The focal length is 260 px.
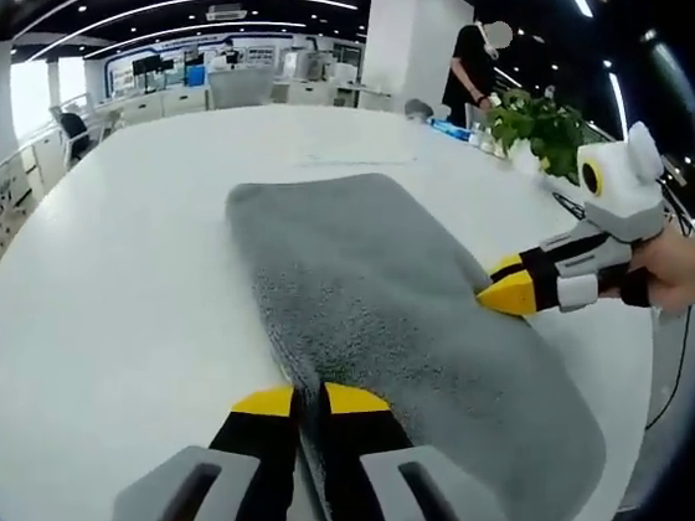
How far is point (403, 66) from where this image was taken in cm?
250.1

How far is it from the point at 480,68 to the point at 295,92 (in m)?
1.691

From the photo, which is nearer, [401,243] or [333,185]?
[401,243]

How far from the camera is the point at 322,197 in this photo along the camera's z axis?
8.92 inches

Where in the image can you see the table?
[93, 288]

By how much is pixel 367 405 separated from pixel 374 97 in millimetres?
3641

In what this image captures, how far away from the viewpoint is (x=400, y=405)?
0.359 feet

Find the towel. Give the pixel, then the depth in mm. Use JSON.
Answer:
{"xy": [392, 313], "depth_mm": 143}

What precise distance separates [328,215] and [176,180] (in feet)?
0.712

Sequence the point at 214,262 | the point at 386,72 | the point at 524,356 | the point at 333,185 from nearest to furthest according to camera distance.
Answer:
the point at 524,356, the point at 214,262, the point at 333,185, the point at 386,72

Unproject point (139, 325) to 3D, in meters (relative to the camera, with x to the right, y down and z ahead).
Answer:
(-0.129, 0.040, 0.123)

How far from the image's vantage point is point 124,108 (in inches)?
56.73

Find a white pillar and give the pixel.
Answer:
(412,46)

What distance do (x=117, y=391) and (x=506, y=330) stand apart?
246 mm

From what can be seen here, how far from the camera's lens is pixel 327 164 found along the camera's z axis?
355mm

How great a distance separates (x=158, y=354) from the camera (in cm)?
11.4

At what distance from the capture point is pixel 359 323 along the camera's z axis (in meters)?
0.135

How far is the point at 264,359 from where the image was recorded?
0.425 ft

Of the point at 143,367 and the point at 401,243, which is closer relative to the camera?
the point at 143,367

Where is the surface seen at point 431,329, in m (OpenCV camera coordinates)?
(0.048, 0.039, 0.141)
